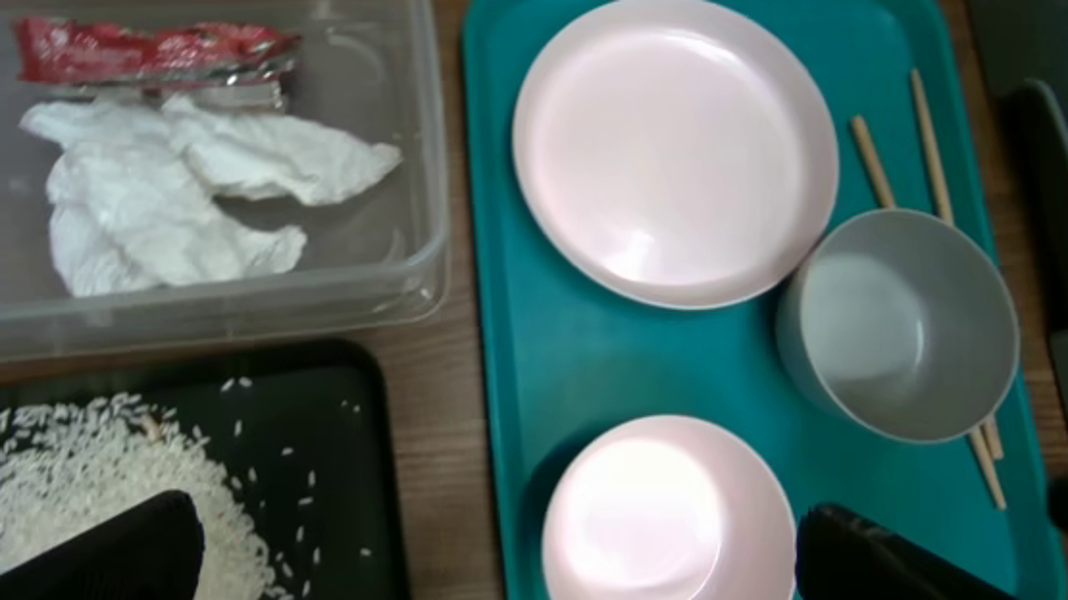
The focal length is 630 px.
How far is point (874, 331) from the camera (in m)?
0.359
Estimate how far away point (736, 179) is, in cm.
36.9
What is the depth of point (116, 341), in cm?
31.5
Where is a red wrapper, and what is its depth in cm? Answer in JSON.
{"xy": [97, 52], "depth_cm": 29.8}
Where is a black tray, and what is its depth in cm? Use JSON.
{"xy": [310, 408], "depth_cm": 32.3}
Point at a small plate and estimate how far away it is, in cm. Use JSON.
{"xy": [678, 143], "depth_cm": 37.0}
